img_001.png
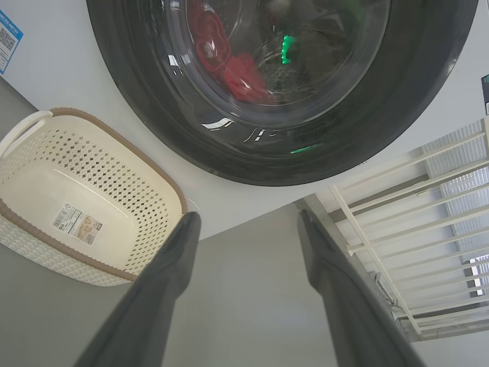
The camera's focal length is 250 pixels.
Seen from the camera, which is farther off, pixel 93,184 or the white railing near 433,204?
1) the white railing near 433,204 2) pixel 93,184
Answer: 1
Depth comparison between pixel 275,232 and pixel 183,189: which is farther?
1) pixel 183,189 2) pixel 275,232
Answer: 2
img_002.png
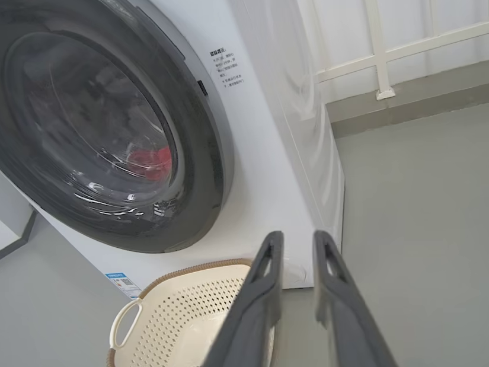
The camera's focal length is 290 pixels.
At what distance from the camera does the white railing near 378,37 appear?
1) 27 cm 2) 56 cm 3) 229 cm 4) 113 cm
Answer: 4
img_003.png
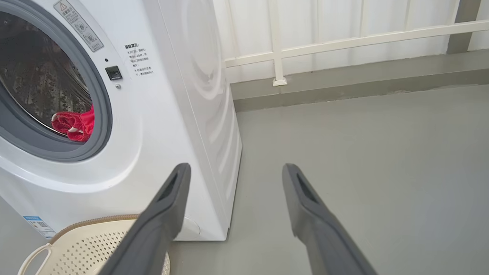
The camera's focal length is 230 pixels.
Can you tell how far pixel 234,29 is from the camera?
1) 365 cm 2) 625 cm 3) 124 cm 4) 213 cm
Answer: 3
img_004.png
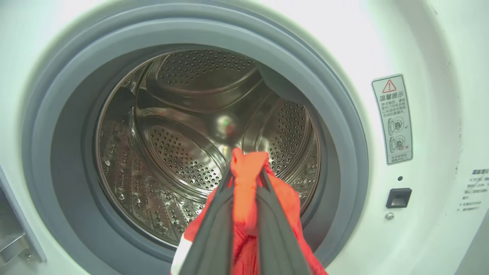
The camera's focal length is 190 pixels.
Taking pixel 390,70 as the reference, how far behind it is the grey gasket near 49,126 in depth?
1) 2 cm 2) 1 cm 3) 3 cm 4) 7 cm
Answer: 3
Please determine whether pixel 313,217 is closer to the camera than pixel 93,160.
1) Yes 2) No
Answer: 1
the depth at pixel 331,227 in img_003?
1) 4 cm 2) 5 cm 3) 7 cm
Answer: 3
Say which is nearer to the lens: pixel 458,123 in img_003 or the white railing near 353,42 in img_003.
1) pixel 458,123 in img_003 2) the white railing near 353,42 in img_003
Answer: 1
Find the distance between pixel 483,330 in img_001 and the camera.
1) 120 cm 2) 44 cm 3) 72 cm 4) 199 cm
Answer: 4
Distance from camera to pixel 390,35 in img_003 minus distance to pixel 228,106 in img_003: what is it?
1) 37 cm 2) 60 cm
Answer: 1
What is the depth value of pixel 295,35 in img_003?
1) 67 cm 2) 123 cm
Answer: 2
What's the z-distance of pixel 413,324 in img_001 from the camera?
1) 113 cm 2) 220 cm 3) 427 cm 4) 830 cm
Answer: 2
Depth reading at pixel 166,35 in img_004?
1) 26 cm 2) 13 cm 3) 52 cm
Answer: 2
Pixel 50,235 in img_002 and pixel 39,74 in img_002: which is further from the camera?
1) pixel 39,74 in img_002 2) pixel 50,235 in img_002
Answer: 2
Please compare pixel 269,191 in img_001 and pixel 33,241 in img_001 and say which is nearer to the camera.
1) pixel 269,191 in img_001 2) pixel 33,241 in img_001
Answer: 2
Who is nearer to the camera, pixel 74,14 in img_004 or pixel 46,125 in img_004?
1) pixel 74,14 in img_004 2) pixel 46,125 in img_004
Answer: 1
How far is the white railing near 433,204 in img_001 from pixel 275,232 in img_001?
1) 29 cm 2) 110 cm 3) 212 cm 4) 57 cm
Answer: 2
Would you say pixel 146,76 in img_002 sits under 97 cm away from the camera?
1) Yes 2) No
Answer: 1
